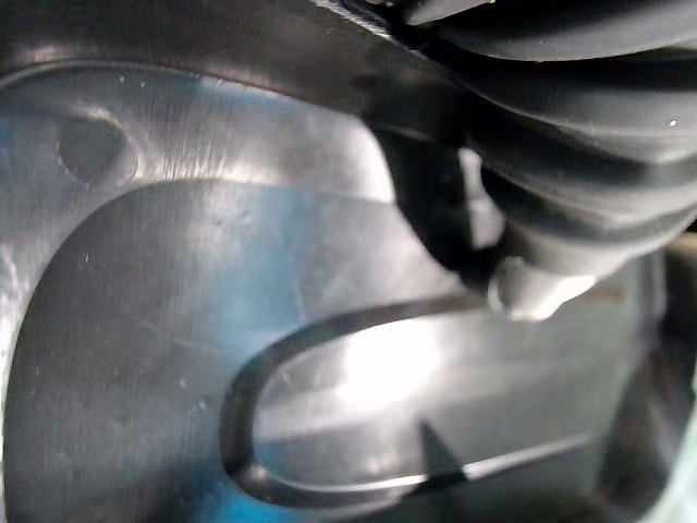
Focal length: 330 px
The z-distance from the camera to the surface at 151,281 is 6 cm.
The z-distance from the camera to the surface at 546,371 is 12 cm.
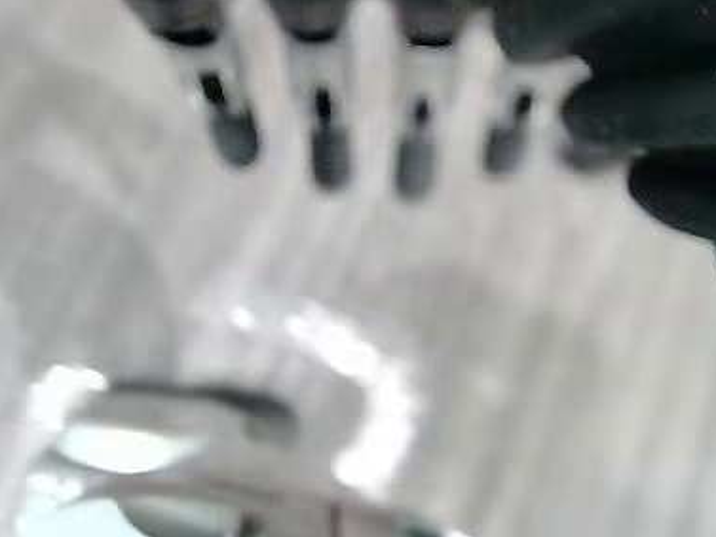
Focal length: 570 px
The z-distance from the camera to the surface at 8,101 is 57 cm.
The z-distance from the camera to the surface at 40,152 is 57 cm.
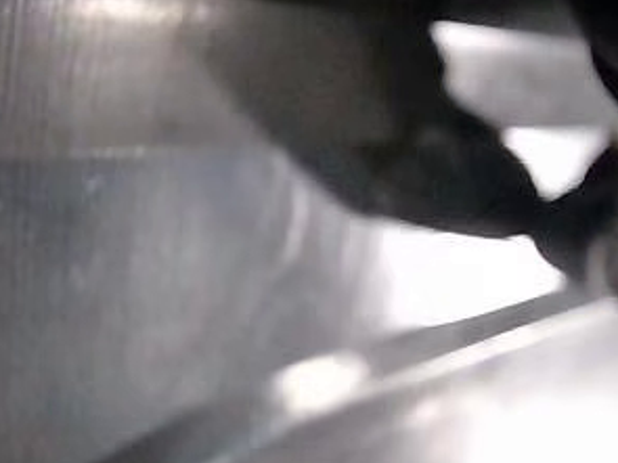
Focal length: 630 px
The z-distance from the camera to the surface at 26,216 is 9 cm.
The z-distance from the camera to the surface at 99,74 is 9 cm.
